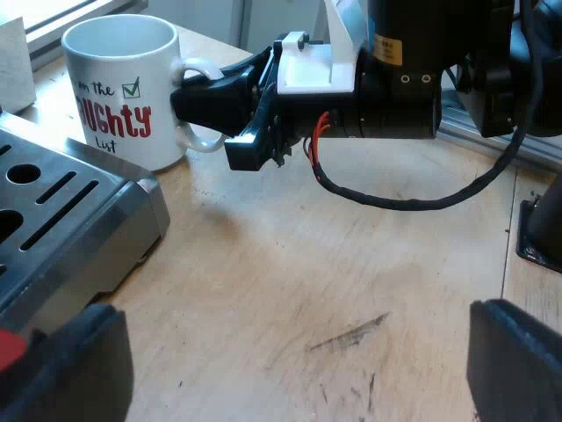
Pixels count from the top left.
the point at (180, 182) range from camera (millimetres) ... 435
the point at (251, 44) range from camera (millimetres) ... 1305
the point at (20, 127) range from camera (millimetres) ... 363
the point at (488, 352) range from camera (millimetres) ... 107
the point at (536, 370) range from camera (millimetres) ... 89
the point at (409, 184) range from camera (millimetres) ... 488
